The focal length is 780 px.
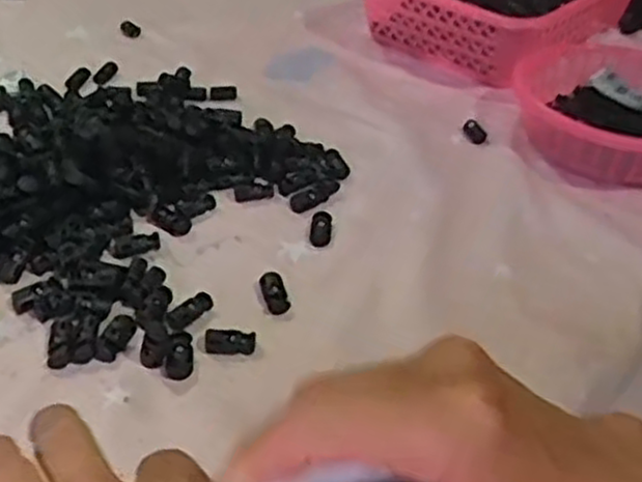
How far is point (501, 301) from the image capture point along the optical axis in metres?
0.47

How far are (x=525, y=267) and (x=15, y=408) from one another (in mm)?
308

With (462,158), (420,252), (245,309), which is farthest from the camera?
(462,158)

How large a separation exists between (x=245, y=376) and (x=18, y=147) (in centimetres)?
22.8

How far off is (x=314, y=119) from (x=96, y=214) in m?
0.21

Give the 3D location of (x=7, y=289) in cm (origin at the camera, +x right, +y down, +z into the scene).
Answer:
(-17.7, 2.7, 44.9)

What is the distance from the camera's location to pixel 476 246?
0.51 m

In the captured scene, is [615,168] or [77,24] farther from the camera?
[77,24]

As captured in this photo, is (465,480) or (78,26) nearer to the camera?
(465,480)

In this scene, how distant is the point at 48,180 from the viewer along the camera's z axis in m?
0.49

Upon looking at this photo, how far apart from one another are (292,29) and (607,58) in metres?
0.29

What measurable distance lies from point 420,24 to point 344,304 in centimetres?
33.2

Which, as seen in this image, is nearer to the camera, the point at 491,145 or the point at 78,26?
the point at 491,145

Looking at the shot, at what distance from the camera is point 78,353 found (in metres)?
0.41

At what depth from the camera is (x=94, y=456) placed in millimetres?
266

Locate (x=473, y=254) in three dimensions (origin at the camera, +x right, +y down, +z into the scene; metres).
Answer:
(0.099, 0.009, 0.505)

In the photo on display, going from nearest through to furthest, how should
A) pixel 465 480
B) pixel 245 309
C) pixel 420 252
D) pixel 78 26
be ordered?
1. pixel 465 480
2. pixel 245 309
3. pixel 420 252
4. pixel 78 26

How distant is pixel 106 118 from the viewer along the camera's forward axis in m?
0.54

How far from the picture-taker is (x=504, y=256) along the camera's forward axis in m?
0.51

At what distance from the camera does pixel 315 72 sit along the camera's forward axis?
2.272ft

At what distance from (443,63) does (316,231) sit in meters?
0.28

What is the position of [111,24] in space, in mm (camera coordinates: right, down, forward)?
(-200, -207, 740)

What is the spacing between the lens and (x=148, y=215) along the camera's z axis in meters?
0.51
